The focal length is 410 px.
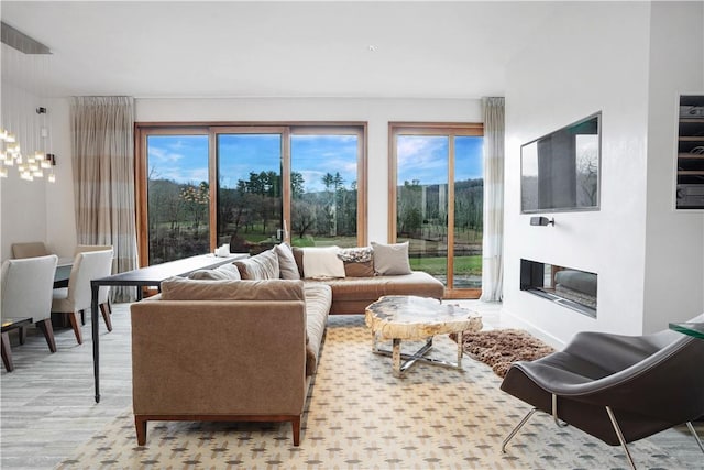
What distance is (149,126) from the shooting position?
577cm

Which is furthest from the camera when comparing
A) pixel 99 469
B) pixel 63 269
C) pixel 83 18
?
pixel 63 269

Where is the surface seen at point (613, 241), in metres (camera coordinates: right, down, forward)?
(1.74, 0.04, 2.71)

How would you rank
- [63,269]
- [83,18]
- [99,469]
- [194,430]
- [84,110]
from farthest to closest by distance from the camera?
[84,110]
[63,269]
[83,18]
[194,430]
[99,469]

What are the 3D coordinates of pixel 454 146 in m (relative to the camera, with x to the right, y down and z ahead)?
(1.49, -1.28, 5.91)

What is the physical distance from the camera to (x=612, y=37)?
9.04 ft

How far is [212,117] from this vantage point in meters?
5.72

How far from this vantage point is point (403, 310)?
3203 millimetres

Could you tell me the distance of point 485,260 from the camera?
5.77 m

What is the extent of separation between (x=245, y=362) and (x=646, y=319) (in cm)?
235

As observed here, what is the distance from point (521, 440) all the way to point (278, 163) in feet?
15.4

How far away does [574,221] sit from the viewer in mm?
3164

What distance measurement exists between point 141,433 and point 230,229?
403cm

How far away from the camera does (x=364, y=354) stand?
3459 millimetres

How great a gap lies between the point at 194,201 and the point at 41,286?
107 inches

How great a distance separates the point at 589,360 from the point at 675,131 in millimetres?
1471

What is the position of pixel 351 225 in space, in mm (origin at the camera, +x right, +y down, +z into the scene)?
(-8, -143, 5883)

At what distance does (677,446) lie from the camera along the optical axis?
6.72 feet

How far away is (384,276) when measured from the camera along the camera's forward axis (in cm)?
485

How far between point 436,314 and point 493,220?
3047 millimetres

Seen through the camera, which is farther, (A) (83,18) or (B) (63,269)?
(B) (63,269)

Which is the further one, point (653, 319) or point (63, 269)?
point (63, 269)

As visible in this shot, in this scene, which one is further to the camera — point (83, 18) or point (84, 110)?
point (84, 110)
